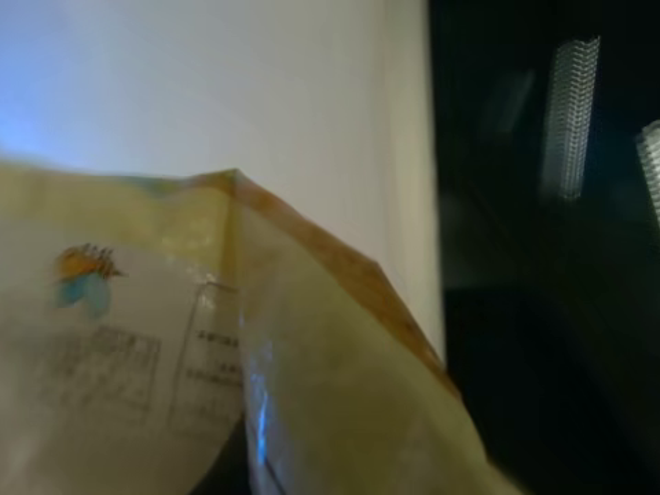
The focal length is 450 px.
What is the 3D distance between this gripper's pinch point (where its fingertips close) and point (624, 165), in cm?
43.2

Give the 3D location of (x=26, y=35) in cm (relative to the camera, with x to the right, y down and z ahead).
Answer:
(-17.3, -12.1, 23.7)

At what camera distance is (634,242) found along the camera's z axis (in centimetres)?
41.4

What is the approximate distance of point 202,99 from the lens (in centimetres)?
27.2

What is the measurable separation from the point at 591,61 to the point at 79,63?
0.421 metres

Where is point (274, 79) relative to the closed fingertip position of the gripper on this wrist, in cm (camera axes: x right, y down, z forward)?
(-2.9, -14.7, 20.1)

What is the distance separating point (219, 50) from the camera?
273 millimetres

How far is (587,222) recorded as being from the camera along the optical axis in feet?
1.370

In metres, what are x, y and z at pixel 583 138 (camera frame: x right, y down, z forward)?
(0.226, -0.098, 0.418)

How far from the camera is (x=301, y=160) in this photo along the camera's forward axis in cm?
31.2

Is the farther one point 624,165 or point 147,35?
point 624,165

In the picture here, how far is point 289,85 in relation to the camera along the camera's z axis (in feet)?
0.992

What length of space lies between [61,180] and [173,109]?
87 millimetres

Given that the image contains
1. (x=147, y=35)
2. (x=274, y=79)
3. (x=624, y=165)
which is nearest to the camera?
(x=147, y=35)

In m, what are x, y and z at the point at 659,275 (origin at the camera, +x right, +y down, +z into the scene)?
(0.285, 0.024, 0.412)

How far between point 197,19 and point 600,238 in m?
0.378

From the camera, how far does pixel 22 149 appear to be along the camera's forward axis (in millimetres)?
265

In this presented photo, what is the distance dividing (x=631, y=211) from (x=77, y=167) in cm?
44.9

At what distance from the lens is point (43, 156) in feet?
0.873

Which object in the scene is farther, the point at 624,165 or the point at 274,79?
the point at 624,165

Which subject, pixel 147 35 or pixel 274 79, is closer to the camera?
pixel 147 35

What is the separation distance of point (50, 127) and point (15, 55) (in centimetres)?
4.2

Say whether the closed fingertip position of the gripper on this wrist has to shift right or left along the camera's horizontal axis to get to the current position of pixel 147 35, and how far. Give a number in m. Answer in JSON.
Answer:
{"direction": "left", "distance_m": 0.098}

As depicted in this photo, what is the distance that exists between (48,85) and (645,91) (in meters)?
0.474

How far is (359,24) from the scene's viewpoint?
339 mm

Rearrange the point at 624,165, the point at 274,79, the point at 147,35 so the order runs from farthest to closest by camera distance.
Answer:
the point at 624,165, the point at 274,79, the point at 147,35
